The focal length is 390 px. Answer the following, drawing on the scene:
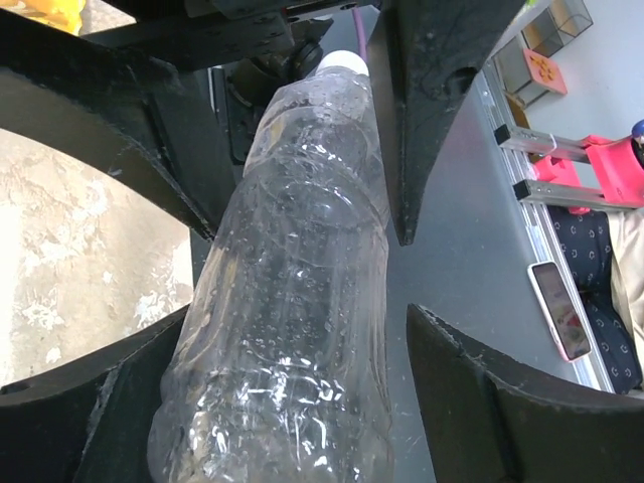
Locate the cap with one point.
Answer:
[342, 63]

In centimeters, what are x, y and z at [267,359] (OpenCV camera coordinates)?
(-1.4, 2.6, 9.0)

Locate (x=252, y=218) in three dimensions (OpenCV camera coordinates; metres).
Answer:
(-0.022, -0.008, 0.115)

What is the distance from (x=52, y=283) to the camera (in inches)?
12.26

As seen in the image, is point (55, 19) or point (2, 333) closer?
point (2, 333)

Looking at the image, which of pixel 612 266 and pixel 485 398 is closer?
pixel 485 398

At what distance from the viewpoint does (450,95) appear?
3.62 inches

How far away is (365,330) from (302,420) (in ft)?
0.101

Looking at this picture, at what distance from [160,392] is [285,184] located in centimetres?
6.7

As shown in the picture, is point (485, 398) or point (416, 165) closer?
point (485, 398)

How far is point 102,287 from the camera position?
12.89 inches

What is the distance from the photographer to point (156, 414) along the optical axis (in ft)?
0.314

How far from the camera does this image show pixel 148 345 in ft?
0.319

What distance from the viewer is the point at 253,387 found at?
0.085 metres

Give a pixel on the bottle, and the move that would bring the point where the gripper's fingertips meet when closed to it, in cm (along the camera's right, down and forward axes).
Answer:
(292, 303), offset (-0.1, -1.0, -5.0)

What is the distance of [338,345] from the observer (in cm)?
9.5

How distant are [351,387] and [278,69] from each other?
348 mm

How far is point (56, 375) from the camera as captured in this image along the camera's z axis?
79mm

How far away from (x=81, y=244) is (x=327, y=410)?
1.069ft
